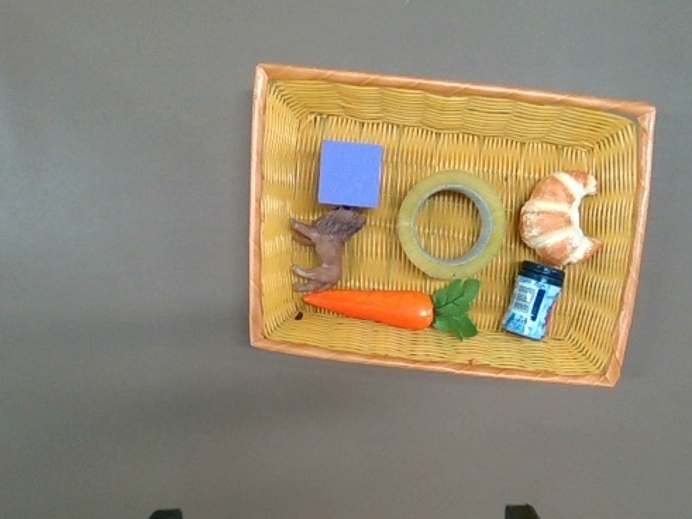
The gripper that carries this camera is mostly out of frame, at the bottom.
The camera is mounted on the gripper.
What is the remaining forward travel for the fingers to reach the cube?
1. 0.393 m 2. 1.176 m 3. 0.680 m 4. 2.034 m
1
